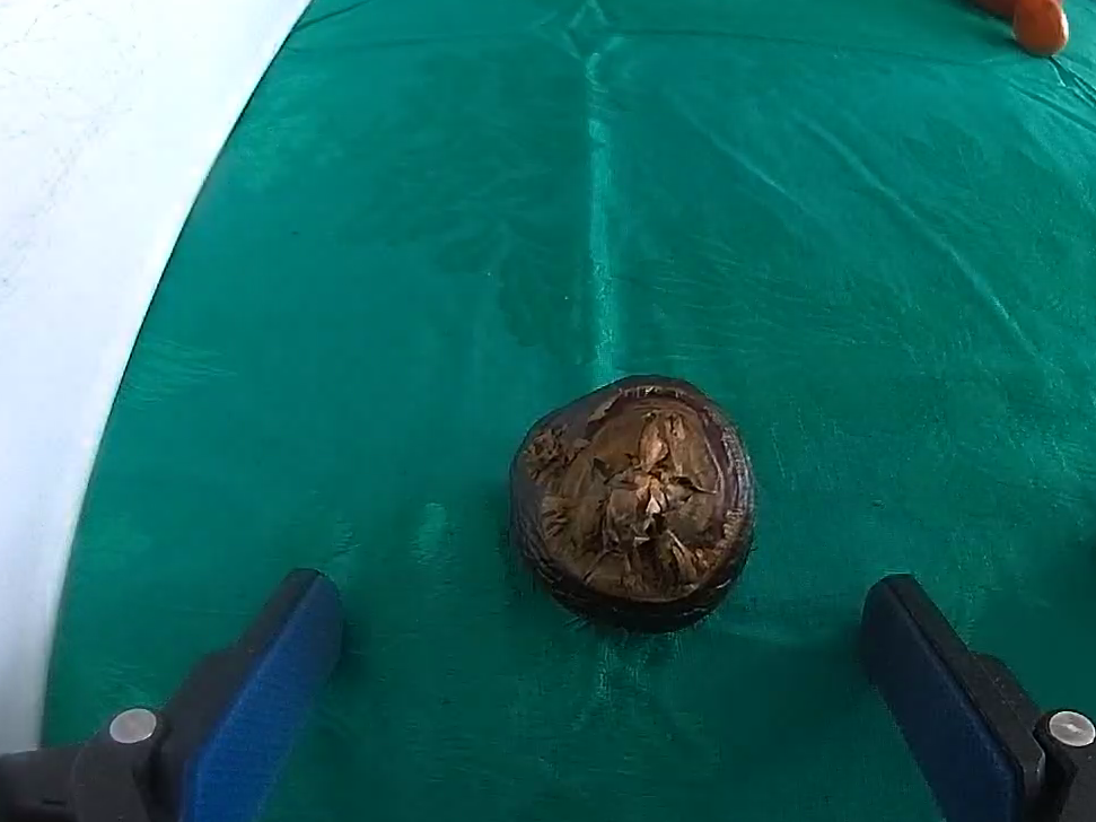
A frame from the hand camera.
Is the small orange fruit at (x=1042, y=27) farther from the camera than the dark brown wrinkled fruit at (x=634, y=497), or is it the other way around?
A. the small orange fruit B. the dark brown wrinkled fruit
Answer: A. the small orange fruit
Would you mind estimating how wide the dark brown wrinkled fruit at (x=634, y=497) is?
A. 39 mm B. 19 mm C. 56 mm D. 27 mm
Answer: A. 39 mm
